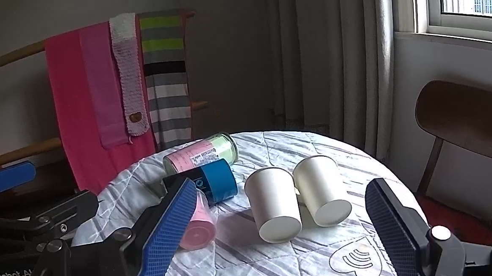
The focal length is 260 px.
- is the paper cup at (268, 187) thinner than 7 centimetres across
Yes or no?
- yes
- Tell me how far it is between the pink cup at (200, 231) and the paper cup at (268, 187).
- about 10.4 centimetres
